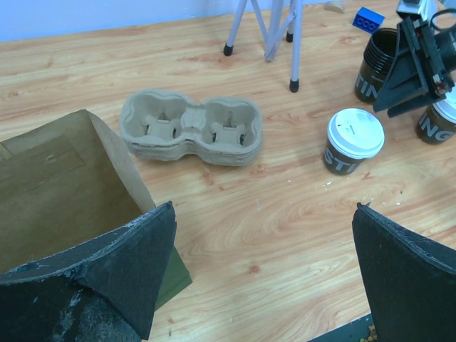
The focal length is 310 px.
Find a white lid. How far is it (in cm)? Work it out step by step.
Pixel: (355, 130)
Endpoints: (330, 120), (382, 146)
Size in pixels = sqrt((382 - 330)^2 + (146 - 120)^2) = 58 px
Physical size: about 8.7 cm
Distance = focal length * physical size / size in pixels = 310 * 8.7 / 58 = 46.5 cm
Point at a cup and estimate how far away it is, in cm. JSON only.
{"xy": [453, 113], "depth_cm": 52.2}
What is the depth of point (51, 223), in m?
0.297
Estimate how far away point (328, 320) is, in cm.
43.3
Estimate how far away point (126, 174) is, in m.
0.242
